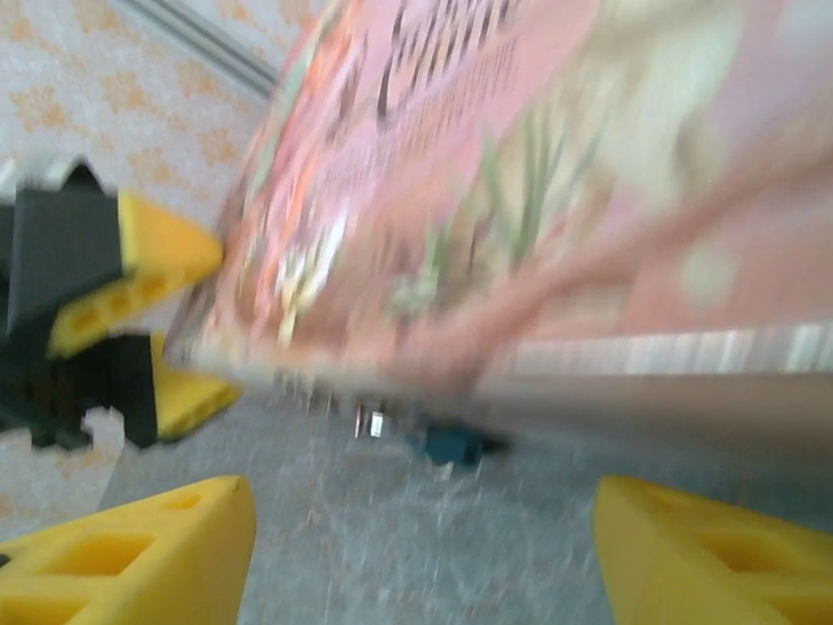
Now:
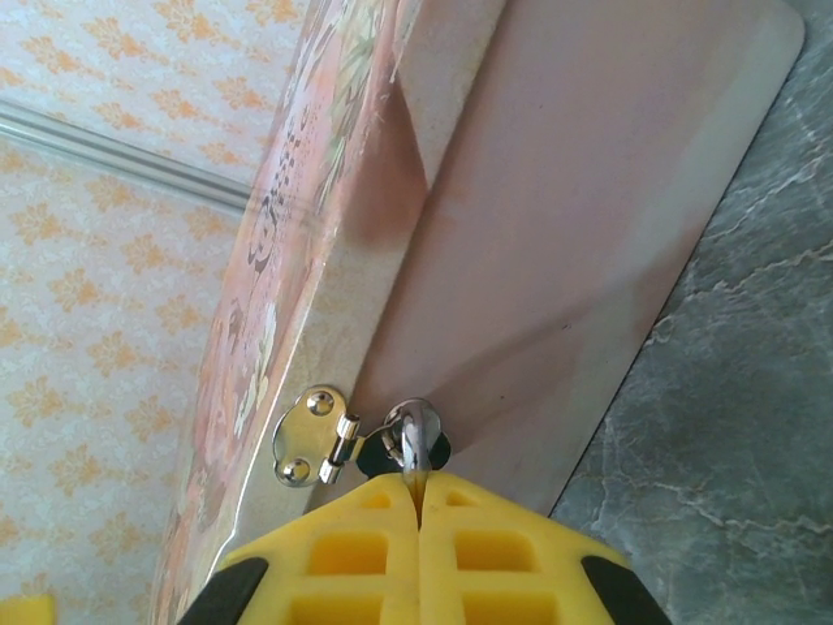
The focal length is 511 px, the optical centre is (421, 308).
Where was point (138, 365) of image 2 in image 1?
hidden
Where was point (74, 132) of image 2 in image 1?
out of view
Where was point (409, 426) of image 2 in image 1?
moved
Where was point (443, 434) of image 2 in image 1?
moved
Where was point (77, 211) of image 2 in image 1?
[55, 22]
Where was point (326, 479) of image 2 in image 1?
moved
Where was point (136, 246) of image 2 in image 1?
[117, 82]
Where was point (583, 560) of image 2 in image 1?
on the gripper
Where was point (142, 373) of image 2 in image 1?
hidden
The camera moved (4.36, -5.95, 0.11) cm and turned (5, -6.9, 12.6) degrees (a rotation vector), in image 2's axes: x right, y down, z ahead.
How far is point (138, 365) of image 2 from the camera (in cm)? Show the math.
Same point in image 1: hidden, so can't triangulate
Depth: about 66.3 cm
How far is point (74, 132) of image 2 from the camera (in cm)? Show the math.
Same point in image 1: out of view, so can't triangulate
Depth: about 66.0 cm
